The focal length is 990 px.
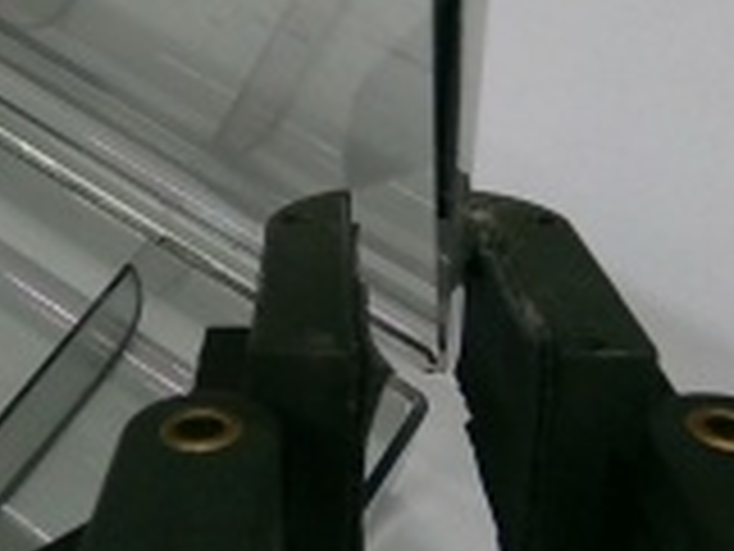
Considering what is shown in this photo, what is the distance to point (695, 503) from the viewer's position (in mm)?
67

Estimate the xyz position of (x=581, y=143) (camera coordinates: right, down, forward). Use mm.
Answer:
(49, -31, 230)

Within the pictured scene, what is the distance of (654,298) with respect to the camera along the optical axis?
8.45 inches

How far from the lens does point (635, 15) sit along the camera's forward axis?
246 mm

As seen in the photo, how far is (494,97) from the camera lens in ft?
0.77

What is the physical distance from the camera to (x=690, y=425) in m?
0.07

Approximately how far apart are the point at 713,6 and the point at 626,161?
0.05 meters

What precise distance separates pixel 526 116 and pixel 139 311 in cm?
10.0

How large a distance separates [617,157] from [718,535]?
175mm

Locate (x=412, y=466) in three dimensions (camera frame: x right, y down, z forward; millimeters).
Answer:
(9, 37, 198)

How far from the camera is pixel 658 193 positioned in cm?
22.5

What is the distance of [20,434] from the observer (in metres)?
0.18

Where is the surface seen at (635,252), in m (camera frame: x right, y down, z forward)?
(0.059, -0.005, 0.219)

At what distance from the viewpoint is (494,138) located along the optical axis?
23.0 centimetres

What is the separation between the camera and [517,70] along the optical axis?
238 mm
